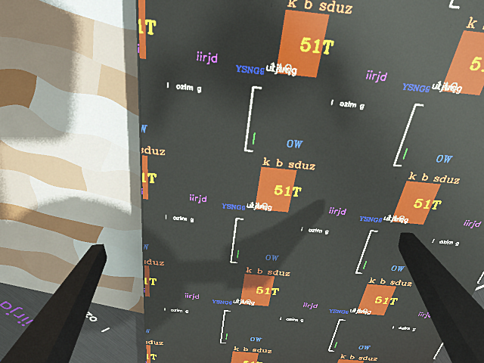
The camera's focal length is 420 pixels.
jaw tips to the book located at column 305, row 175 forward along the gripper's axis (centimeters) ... 3.8
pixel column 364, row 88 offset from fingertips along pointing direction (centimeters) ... 3.7
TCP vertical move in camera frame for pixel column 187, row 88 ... up
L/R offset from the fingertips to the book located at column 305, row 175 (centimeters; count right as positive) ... +2.1
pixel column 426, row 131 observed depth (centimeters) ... 14.3
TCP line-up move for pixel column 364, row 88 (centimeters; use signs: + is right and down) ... [+3.6, -3.4]
